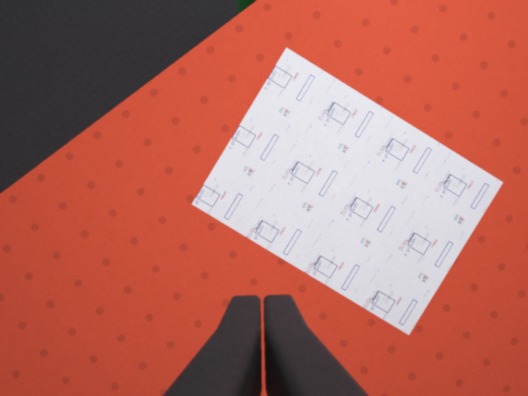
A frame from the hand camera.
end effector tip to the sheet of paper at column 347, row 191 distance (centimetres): 31.8
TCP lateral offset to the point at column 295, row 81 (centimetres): right: 4.0
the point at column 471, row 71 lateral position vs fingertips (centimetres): right: 24.4
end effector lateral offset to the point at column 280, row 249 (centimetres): right: 2.3
